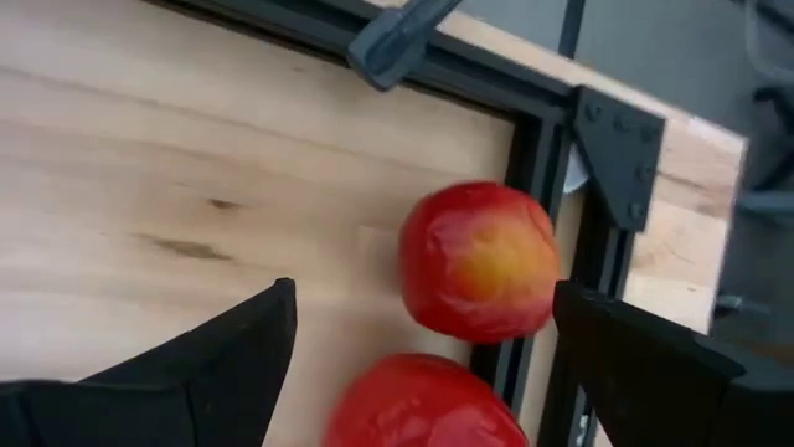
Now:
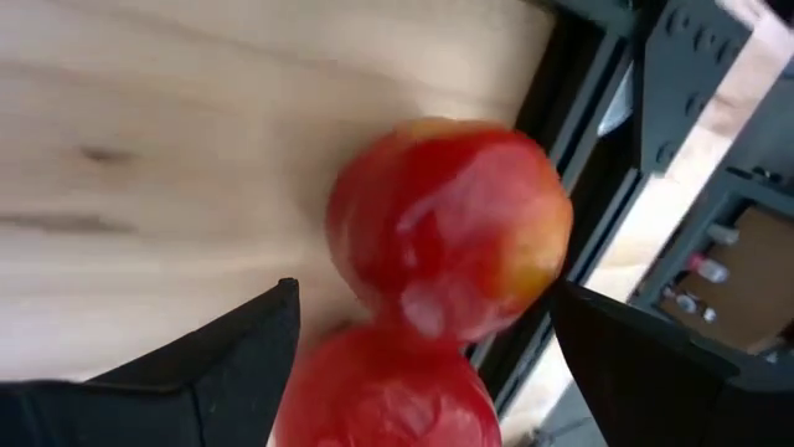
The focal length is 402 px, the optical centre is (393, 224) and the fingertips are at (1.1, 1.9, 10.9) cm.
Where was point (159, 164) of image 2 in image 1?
[259, 213]
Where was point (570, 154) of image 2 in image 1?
[547, 208]
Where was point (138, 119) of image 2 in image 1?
[245, 183]
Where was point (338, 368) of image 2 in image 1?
[370, 386]
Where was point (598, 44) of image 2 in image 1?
[539, 128]
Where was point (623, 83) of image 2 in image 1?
[572, 156]
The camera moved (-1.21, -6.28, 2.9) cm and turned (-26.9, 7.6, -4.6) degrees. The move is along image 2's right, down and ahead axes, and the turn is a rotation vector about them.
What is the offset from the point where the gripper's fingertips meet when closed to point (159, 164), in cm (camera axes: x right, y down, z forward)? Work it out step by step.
In image 1: (259, 213)
Lens distortion: small
With the camera's turn undone = (259, 213) rotated by (26.9, -7.6, 4.6) degrees = (180, -18)
Parallax in y = -18 - 164 = -182 px
Pixels from centre = -18 - 224 = -242 px
Depth = (focal length · move down - pixels from centre · move ahead) / parallax = (402 · (-6.28) - (-242) · 2.9) / (-182) = (-2524.56 - (-701.8)) / (-182) = -1822.76 / (-182) = 10.0 cm
Right of the camera = (x - centre x) · depth / focal length = (159 - 393) · 10.0 / 402 = -5.8 cm
Down from the camera = (y - centre y) · depth / focal length = (164 - 224) · 10.0 / 402 = -1.5 cm
From the fingertips = (right, down, depth) - fingertips = (-5.8, -1.5, 10.0) - (1.1, 1.9, 10.9) = (-6.9, -3.4, -0.9) cm
Would closing now pinch that exact spot? no
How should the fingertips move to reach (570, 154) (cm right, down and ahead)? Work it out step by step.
In image 1: (547, 208)
Lens distortion: small
With the camera's turn undone = (547, 208) rotated by (26.9, -7.6, 4.6) degrees = (513, 18)
Parallax in y = 18 - 154 = -136 px
Pixels from centre = 18 - 224 = -206 px
Depth = (focal length · move down - pixels from centre · move ahead) / parallax = (402 · (-6.28) - (-206) · 2.9) / (-136) = (-2524.56 - (-597.4)) / (-136) = -1927.16 / (-136) = 14.2 cm
Right of the camera = (x - centre x) · depth / focal length = (570 - 393) · 14.2 / 402 = 6.3 cm
Down from the camera = (y - centre y) · depth / focal length = (154 - 224) · 14.2 / 402 = -2.5 cm
From the fingertips = (right, down, depth) - fingertips = (6.3, -2.5, 14.2) - (1.1, 1.9, 10.9) = (5.2, -4.4, 3.3) cm
Would closing now pinch that exact spot? no
